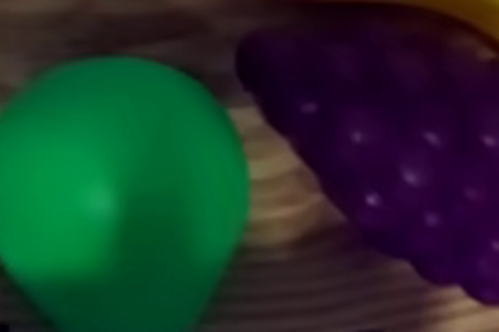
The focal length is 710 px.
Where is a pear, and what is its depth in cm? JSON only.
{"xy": [117, 214], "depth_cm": 14.4}
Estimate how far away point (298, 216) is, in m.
0.201
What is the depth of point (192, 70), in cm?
20.0
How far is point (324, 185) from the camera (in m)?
0.177
